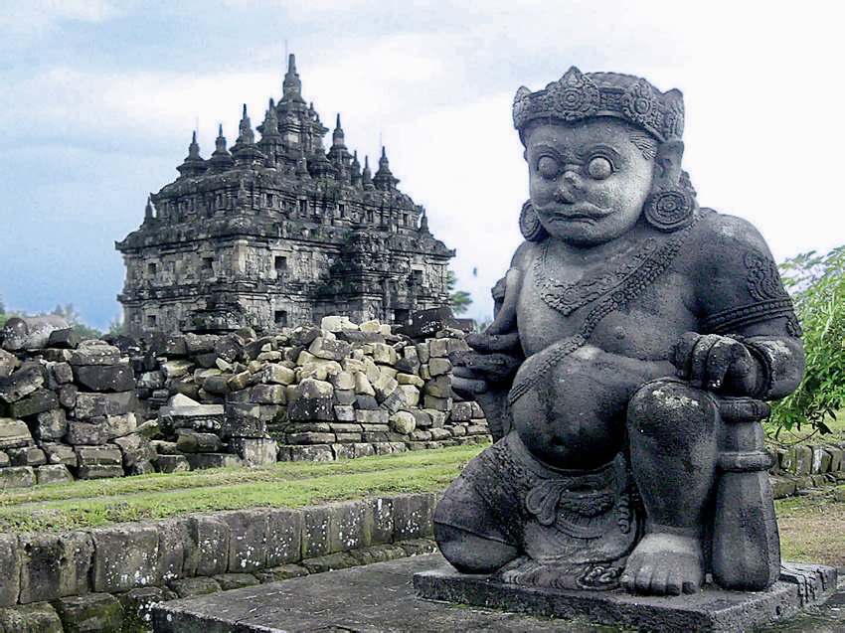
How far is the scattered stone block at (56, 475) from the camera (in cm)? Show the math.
Opposite edges: (36, 479), (72, 475)
Actual size ≈ 32.3 cm
Size in pixels = √((72 − 36)² + (479 − 475)²) = 36 px
Focal length ≈ 980 px
Distance = focal length × actual size / size in pixels = 980 × 32.3 / 36 = 879.3 cm
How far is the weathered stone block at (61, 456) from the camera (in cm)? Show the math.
Opposite edges: (43, 450), (76, 454)
Actual size ≈ 31.8 cm
Size in pixels = √((76 − 43)² + (454 − 450)²) = 33 px
Distance = focal length × actual size / size in pixels = 980 × 31.8 / 33 = 944.4 cm
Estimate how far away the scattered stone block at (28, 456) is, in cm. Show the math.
Opposite edges: (9, 459), (45, 455)
Actual size ≈ 33.4 cm
Size in pixels = √((45 − 9)² + (459 − 455)²) = 36 px
Distance = focal length × actual size / size in pixels = 980 × 33.4 / 36 = 909.2 cm
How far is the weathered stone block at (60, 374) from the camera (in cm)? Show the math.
Opposite edges: (47, 374), (73, 374)
Actual size ≈ 24.9 cm
Size in pixels = 73 − 47 = 26 px
Distance = focal length × actual size / size in pixels = 980 × 24.9 / 26 = 938.5 cm
